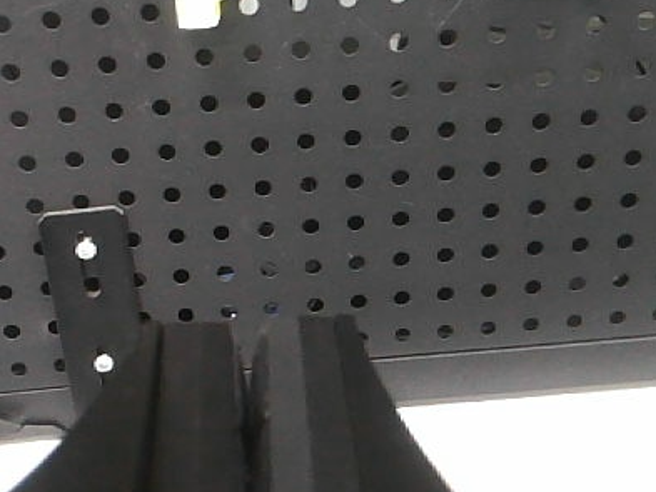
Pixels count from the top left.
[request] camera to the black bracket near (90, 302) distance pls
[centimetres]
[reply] About 29.4 cm.
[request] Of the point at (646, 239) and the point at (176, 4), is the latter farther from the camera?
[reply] No.
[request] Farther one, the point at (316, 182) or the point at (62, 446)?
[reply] Probably the point at (316, 182).
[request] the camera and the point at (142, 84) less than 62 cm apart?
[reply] Yes.
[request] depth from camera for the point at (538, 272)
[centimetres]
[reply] I'd estimate 31.2 cm.
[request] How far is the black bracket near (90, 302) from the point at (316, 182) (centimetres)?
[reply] Estimated: 9.2 cm.
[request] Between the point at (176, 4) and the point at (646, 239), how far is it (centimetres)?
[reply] Close to 18.6 cm.
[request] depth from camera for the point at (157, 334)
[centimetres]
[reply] 10.4 cm, roughly.
